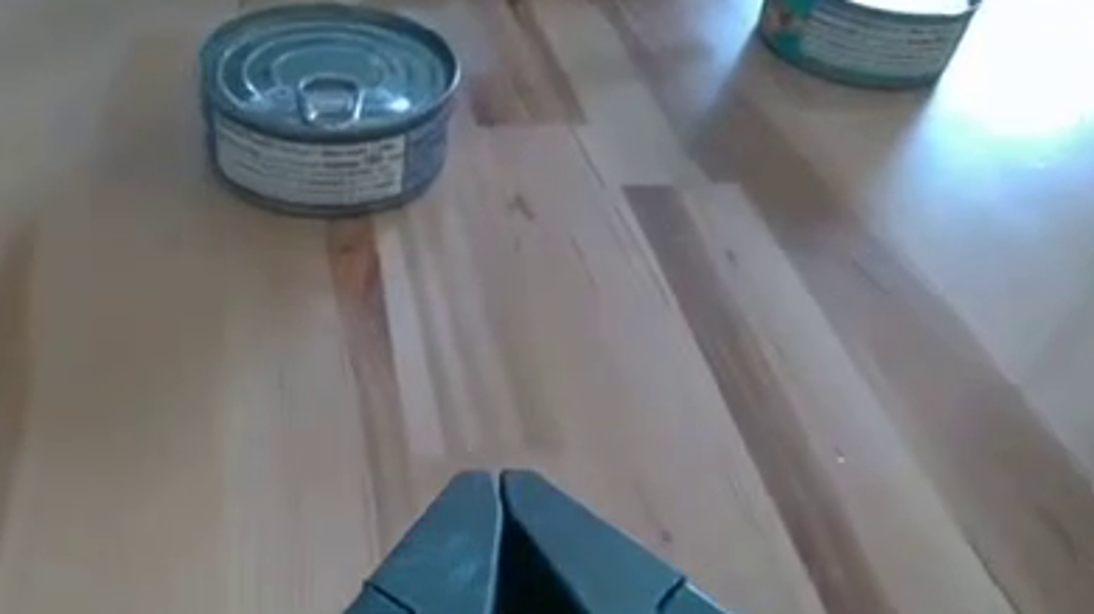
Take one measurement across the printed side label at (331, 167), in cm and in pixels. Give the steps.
Physical span ~ 6.1 cm
Edge pixels: (215, 155), (402, 175)
Span in the image = sqrt((402 - 215)**2 + (175 - 155)**2) = 188 px
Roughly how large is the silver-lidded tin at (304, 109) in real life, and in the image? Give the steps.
Physical span ~ 7.7 cm
Edge pixels: (206, 109), (450, 109)
Span in the image = 450 - 206 = 244 px
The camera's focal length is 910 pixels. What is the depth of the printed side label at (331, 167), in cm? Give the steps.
Depth = focal length * physical span / span in the image = 910 * 6.1 / 188 = 29.5 cm
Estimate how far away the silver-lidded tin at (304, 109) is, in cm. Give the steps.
Depth = focal length * physical span / span in the image = 910 * 7.7 / 244 = 28.7 cm
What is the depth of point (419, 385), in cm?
24.3
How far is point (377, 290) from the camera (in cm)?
26.9
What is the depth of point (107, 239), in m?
0.277
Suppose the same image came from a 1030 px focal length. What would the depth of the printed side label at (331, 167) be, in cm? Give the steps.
Depth = focal length * physical span / span in the image = 1030 * 6.1 / 188 = 33.4 cm
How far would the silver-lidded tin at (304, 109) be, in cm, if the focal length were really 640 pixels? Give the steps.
Depth = focal length * physical span / span in the image = 640 * 7.7 / 244 = 20.2 cm
